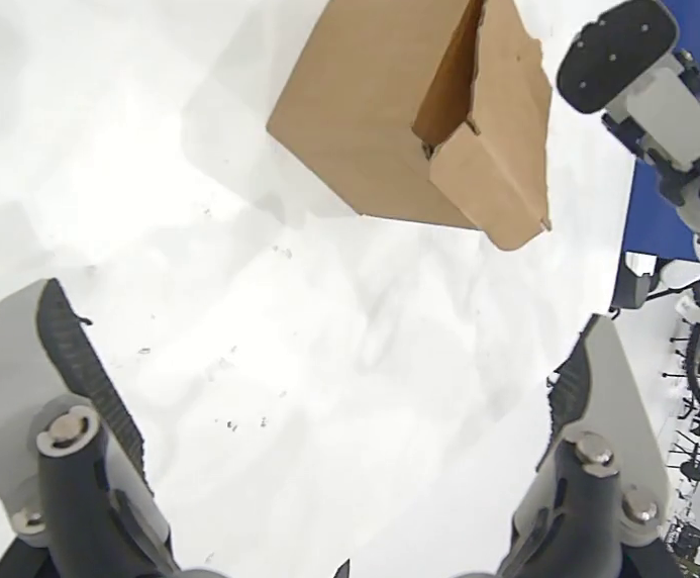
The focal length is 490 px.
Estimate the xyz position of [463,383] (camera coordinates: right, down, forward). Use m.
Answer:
(0.099, 0.082, 0.422)

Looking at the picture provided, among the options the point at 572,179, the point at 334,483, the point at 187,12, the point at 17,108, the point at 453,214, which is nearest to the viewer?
the point at 17,108

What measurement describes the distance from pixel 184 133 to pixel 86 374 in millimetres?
132

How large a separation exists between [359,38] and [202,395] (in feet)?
0.568

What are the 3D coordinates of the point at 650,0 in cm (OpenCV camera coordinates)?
(14.5, -14.0, 23.2)

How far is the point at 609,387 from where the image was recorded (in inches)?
3.83

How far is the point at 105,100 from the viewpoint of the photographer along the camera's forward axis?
0.168m

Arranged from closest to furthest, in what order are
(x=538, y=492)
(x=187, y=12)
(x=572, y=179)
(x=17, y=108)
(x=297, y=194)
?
(x=538, y=492), (x=17, y=108), (x=187, y=12), (x=297, y=194), (x=572, y=179)

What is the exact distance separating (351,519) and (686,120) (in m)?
0.305

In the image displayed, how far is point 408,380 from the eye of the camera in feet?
1.162

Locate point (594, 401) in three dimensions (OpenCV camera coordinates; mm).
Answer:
(47, 22, 94)

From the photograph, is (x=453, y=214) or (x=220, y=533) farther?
(x=220, y=533)

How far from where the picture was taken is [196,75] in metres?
0.190

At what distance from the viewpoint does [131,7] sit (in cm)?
16.8

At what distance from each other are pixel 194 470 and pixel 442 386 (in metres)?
0.226

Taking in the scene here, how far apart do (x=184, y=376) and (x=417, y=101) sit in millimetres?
150

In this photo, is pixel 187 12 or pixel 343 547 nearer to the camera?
pixel 187 12

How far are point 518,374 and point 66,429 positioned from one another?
1.624 feet

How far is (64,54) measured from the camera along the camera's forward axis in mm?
155

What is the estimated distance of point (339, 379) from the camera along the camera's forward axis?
0.296m

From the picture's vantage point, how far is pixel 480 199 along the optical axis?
0.192m

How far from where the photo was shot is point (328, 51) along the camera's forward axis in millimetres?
214

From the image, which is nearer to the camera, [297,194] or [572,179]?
[297,194]
